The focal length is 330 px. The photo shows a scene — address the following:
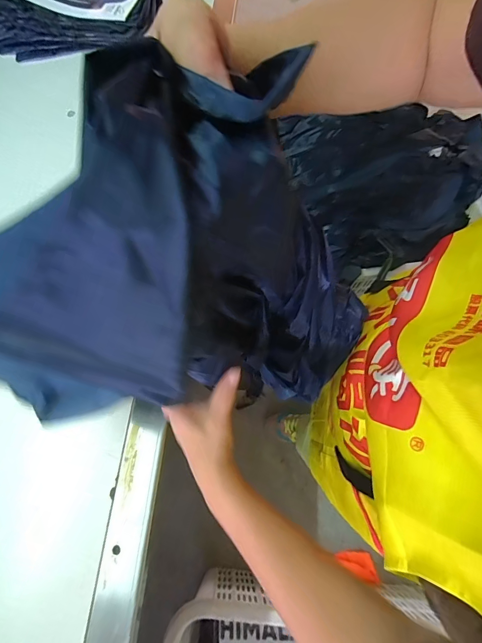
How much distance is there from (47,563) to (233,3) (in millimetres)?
1147

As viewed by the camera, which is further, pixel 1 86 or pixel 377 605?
pixel 1 86

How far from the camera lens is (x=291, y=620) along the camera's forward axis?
29.5 cm

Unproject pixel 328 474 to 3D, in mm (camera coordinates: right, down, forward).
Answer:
(139, 246, 577)

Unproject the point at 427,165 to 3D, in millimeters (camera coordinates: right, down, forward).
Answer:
(550, -470, 1009)

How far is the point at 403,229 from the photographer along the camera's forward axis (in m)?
1.039

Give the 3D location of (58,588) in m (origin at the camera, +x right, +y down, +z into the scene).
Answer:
(-0.231, 0.332, 0.425)

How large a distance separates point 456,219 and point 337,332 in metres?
0.954

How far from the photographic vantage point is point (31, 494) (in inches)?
19.15

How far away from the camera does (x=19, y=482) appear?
1.605 ft

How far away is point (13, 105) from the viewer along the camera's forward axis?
610 mm

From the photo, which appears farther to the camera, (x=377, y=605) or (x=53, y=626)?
(x=53, y=626)

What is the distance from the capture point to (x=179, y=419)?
1.183 feet

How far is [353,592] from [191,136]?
0.365 metres

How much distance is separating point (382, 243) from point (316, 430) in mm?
570

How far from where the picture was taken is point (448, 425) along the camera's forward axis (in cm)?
20.6

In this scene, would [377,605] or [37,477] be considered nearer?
[377,605]

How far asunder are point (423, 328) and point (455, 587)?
0.146m

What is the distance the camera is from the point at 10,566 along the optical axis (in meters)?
0.427

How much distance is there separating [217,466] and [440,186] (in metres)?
1.112

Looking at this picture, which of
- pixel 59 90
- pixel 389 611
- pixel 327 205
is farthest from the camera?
pixel 327 205

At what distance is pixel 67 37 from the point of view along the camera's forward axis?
0.651m

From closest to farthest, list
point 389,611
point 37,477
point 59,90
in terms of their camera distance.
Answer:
point 389,611, point 37,477, point 59,90
